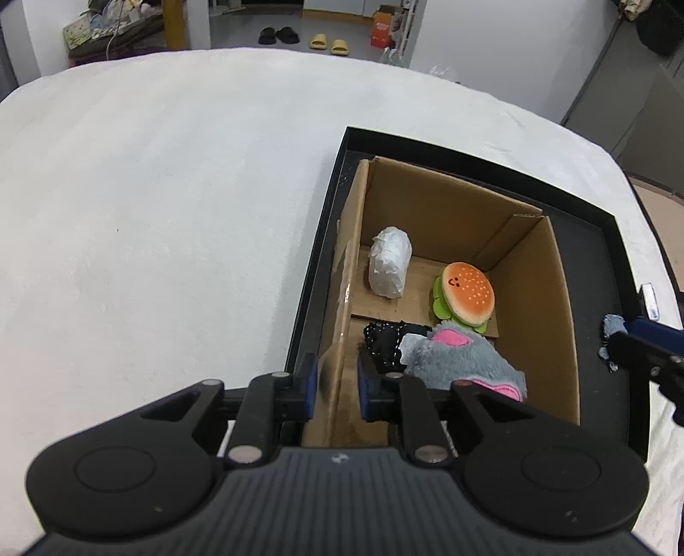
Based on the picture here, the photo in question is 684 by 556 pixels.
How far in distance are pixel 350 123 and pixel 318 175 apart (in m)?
0.122

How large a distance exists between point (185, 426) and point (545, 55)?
174.2 centimetres

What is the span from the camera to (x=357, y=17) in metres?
1.803

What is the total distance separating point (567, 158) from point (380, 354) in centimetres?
55.0

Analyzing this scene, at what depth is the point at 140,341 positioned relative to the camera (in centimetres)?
21.9

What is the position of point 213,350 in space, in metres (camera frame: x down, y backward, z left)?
(0.049, -0.225, 0.097)

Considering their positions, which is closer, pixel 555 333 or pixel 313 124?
pixel 555 333

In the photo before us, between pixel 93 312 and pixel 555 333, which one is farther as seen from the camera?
pixel 93 312

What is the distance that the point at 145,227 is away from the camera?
271mm

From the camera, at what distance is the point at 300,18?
1.799m

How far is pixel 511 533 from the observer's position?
0.035 metres

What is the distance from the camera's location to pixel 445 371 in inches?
6.15

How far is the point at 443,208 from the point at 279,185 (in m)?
0.173

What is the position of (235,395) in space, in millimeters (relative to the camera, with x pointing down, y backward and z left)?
(36, -95, 35)

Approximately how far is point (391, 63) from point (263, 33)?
96.0 centimetres

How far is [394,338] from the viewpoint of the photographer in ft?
0.742

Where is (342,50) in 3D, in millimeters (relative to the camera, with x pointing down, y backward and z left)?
(-1306, -1434, -5)

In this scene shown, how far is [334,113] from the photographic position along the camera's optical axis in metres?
0.399

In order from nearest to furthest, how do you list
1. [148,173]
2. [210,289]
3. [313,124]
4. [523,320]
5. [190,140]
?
[523,320]
[210,289]
[148,173]
[190,140]
[313,124]

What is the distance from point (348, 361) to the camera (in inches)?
8.78

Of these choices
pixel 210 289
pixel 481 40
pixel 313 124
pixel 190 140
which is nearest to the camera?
pixel 210 289

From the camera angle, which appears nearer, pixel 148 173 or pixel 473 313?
pixel 473 313

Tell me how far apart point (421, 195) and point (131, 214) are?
283 millimetres
